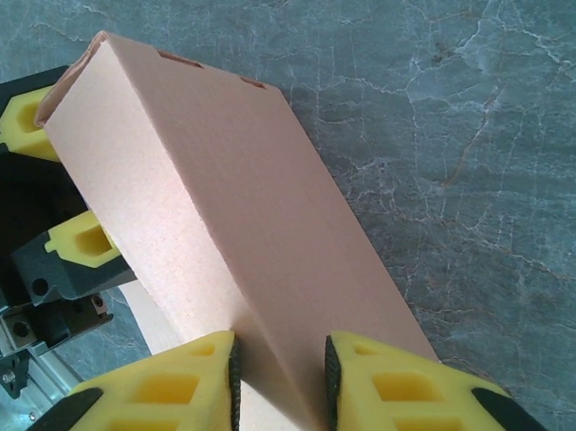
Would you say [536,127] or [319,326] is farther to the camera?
[536,127]

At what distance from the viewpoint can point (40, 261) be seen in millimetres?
128

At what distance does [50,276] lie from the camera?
0.13m

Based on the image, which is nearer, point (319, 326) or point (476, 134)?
point (319, 326)

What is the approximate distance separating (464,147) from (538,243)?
0.05 metres

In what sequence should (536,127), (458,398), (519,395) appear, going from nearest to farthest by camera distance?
(458,398) → (536,127) → (519,395)

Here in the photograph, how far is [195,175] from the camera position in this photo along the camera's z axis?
0.316ft

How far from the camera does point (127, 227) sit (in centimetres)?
10.7

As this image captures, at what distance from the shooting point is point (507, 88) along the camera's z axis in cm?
13.6

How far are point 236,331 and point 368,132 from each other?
4.31 inches

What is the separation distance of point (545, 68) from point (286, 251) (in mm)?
112

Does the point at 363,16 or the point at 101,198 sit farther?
the point at 363,16

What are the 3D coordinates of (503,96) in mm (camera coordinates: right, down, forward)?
(80, -45, 137)

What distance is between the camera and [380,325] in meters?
0.14

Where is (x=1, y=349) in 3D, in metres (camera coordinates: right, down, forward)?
(-0.104, 0.048, 0.133)

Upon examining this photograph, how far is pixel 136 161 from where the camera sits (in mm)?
98

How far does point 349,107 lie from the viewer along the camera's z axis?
0.549ft

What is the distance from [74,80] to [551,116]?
0.516 ft

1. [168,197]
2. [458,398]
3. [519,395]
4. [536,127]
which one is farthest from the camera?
[519,395]

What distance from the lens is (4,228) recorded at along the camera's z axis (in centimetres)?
13.7

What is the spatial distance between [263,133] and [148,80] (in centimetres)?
5.1

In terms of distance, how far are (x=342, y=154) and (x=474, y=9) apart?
7.6 cm

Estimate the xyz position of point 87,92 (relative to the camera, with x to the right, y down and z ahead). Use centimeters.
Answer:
(-5.6, -3.4, 10.1)
